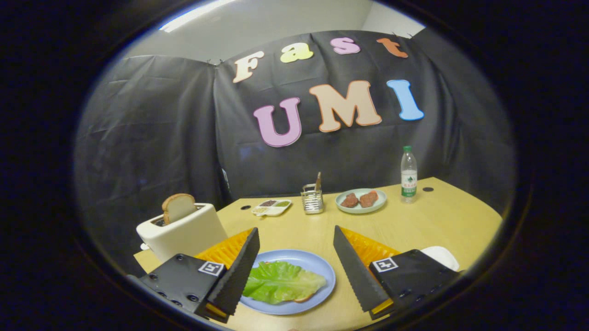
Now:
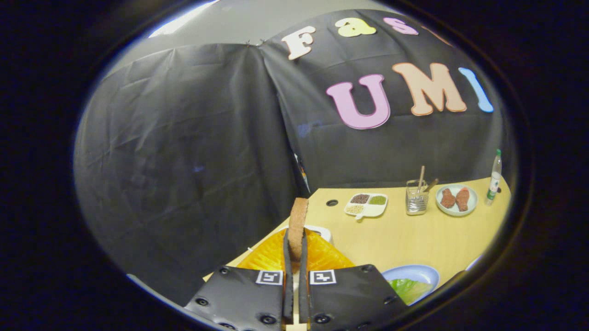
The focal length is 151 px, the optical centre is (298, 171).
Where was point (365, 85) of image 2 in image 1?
[283, 108]
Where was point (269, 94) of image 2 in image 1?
[208, 112]
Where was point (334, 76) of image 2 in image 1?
[262, 99]
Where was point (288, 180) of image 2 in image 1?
[213, 189]
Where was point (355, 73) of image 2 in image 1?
[279, 96]
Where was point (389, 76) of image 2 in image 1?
[305, 98]
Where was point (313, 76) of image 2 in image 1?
[246, 99]
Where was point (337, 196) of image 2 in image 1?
[252, 202]
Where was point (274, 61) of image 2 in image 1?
[221, 83]
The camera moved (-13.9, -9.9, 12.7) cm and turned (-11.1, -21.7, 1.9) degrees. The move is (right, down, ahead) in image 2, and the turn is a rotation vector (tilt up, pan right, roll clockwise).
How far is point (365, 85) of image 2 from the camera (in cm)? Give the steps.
In image 1: (283, 108)
Lens distortion: too large to triangulate
Depth: about 58.9 cm
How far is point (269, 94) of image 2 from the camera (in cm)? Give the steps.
In image 1: (208, 112)
Lens distortion: too large to triangulate
Depth: about 83.6 cm
